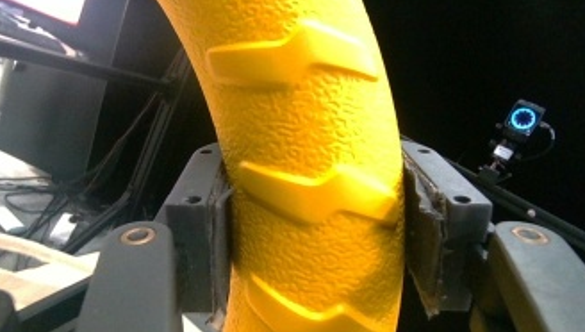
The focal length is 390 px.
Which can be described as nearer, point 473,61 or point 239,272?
point 239,272

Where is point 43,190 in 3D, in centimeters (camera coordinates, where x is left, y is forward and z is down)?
(123.2, 188.4, 12.0)

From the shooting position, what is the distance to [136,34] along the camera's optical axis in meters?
1.51

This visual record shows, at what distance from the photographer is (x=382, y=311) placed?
0.09 meters

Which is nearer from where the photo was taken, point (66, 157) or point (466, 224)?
point (466, 224)

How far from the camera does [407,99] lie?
1.16 metres

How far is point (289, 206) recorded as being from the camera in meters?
0.08

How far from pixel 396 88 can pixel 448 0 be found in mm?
268

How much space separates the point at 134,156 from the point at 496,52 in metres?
1.41

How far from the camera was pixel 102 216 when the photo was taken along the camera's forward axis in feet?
5.23

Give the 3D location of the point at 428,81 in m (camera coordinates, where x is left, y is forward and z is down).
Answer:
(-0.392, 1.126, -0.243)

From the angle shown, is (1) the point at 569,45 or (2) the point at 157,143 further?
(2) the point at 157,143

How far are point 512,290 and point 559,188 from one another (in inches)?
45.29

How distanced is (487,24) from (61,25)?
1.59 metres

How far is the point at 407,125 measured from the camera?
116.0cm

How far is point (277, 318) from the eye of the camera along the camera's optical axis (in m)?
0.08

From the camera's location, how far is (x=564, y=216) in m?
1.01

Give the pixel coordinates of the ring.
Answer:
[311,186]
